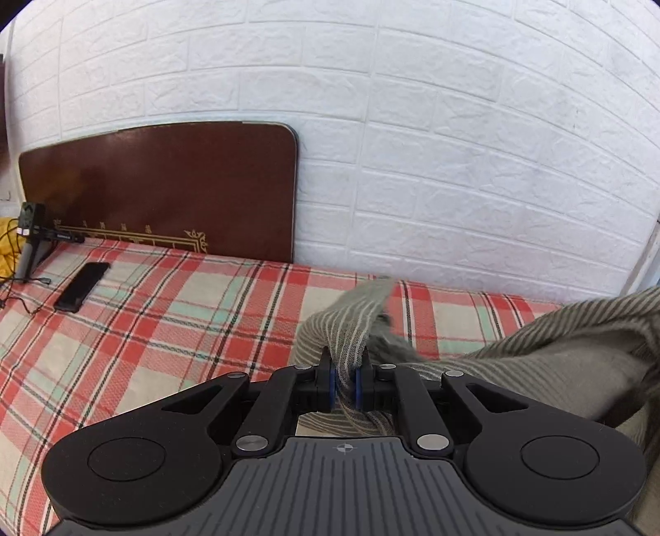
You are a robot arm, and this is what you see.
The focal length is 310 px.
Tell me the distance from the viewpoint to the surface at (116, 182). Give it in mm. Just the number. 471
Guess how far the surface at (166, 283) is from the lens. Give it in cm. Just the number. 45.8
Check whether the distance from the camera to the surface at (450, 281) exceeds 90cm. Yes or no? No.
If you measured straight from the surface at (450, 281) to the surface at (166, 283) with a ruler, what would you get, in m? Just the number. 0.510
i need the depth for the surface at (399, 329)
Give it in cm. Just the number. 43.5
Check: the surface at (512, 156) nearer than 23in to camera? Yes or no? Yes.
